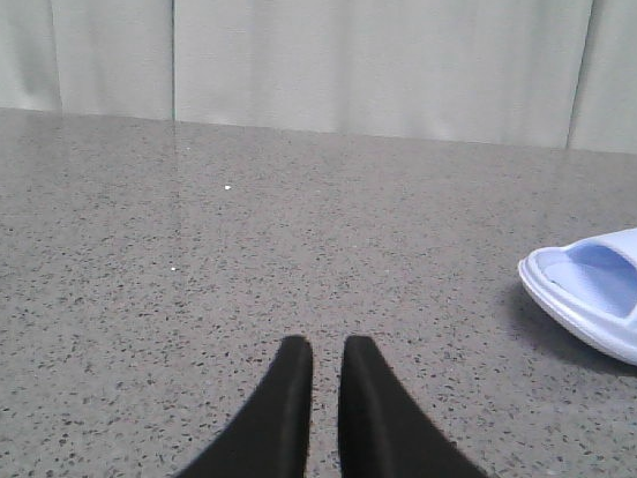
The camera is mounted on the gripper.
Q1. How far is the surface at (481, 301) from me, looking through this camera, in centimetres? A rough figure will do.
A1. 32

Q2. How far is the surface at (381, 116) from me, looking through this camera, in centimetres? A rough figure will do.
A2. 62

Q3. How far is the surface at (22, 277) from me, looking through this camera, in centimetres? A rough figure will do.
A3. 31

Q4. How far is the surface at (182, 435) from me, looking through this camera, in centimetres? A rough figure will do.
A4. 22

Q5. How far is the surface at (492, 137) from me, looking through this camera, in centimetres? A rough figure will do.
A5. 63

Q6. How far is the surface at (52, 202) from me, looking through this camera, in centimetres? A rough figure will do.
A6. 40

